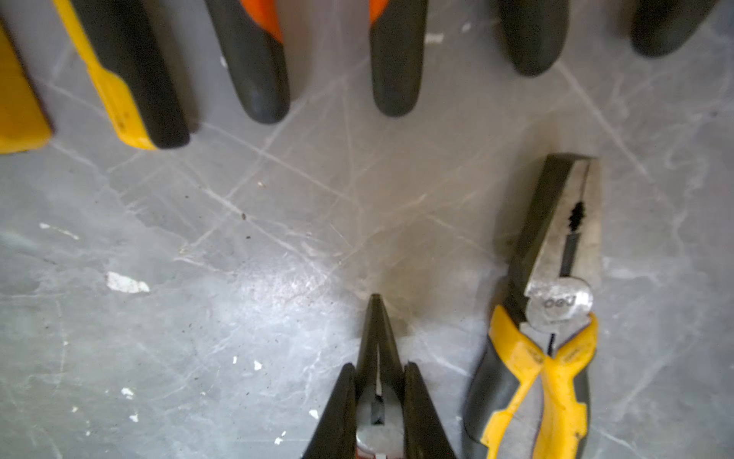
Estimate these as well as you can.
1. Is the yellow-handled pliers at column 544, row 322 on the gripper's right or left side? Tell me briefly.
Right, as far as I can tell.
